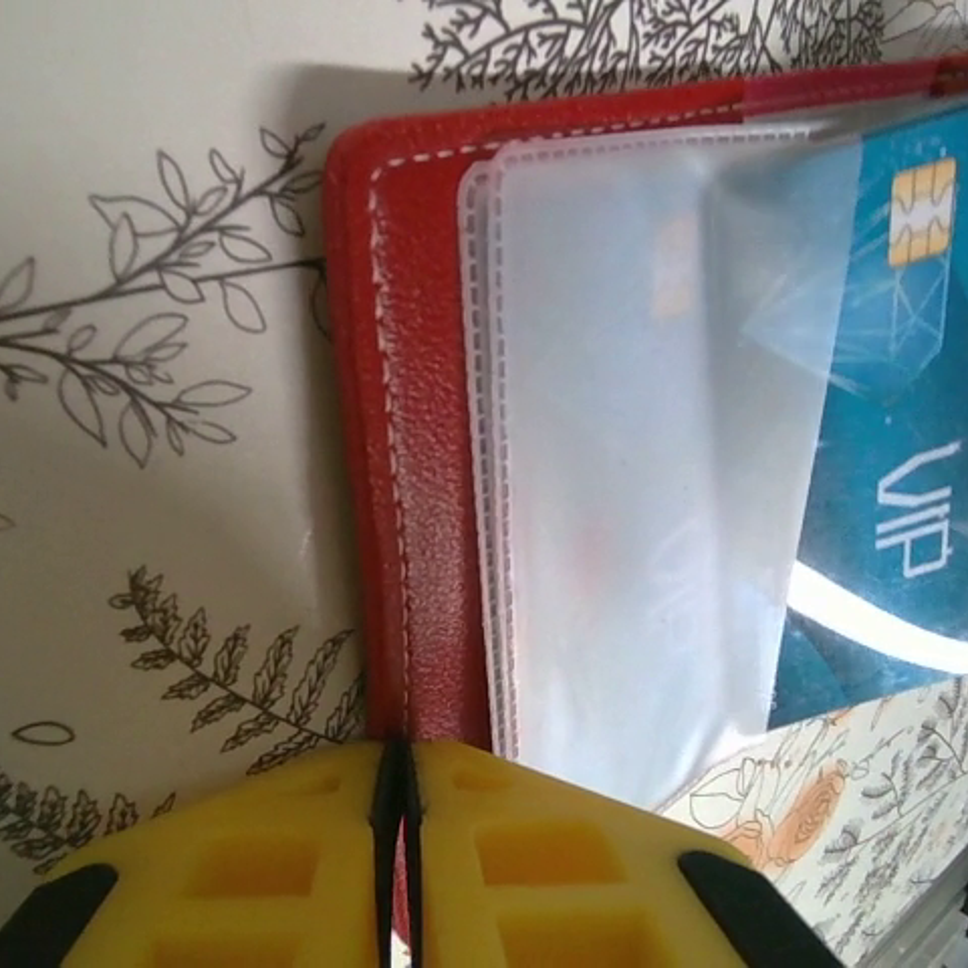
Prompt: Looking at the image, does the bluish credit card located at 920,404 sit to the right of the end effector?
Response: Yes

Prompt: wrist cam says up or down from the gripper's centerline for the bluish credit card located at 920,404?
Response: Up

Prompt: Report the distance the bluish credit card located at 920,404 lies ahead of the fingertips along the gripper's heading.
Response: About 3.0 centimeters

